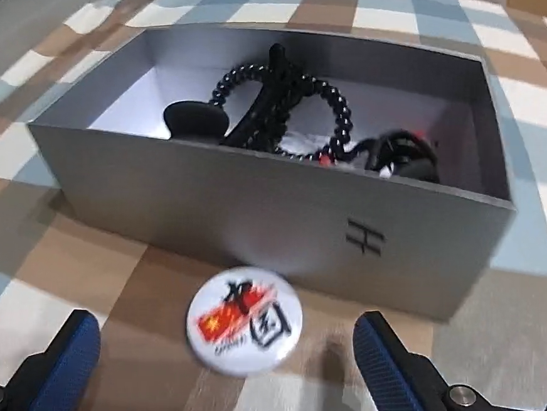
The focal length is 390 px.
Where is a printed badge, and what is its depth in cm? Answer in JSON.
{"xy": [244, 316], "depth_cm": 13.7}
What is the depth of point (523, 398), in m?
0.098
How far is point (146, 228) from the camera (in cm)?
16.6
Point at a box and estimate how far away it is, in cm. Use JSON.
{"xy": [281, 207], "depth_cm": 11.9}
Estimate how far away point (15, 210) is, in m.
0.209
